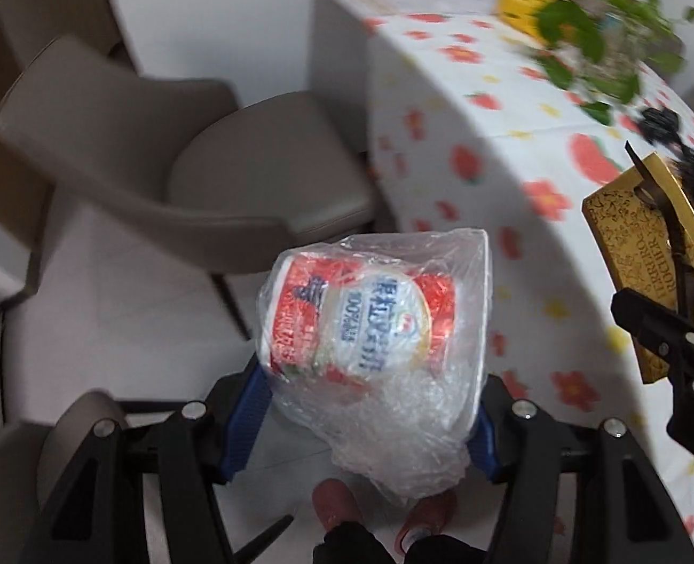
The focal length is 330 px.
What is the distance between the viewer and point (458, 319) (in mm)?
85

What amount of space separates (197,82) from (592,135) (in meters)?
0.80

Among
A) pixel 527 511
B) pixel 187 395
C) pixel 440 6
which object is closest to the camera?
pixel 527 511

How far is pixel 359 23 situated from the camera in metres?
0.41

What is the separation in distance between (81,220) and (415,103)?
5.172ft

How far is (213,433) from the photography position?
0.07 metres

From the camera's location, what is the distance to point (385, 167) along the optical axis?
1.814 feet

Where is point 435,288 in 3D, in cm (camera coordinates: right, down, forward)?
(2.5, 0.2, 9.1)

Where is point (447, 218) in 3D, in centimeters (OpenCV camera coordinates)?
(12.9, -8.1, 40.2)

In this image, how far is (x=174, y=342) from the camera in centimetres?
94.6

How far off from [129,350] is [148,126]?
2.494 ft

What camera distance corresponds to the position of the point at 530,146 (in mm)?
261

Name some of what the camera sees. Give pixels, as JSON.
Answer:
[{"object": "brown ribbon", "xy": [677, 250]}, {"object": "clear plastic bag", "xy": [410, 409]}]

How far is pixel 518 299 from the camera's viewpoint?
11.87 inches

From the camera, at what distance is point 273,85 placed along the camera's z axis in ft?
2.49

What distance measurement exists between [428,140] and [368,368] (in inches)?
14.07

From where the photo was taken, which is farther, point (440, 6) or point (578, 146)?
point (440, 6)

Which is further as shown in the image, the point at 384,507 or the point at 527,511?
the point at 384,507
